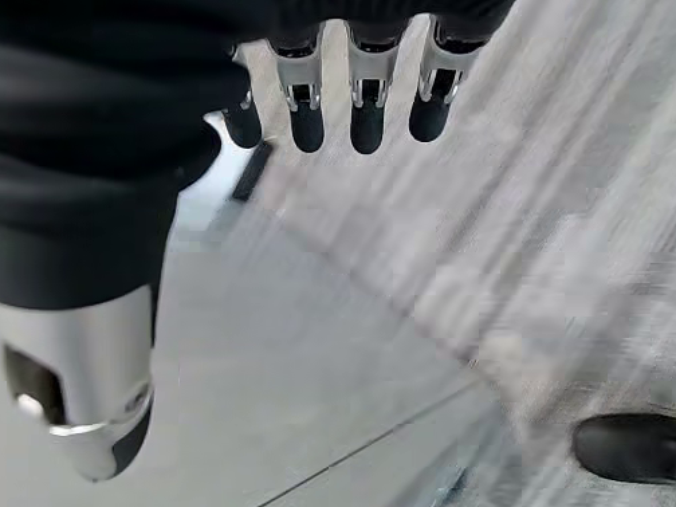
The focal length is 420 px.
Compute the depth of the point at (582,357) in camera coordinates. Give it in centimetres.
47.3

Can you tell how far the point at (105,342) is from the camera? Give it in centimetres.
6.8

How far off is the point at (105,342) from the point at (212,113)? Give it in centimetres.
4.0

Tell me if the point at (574,462) is nearer to the camera than 31 cm.
No.

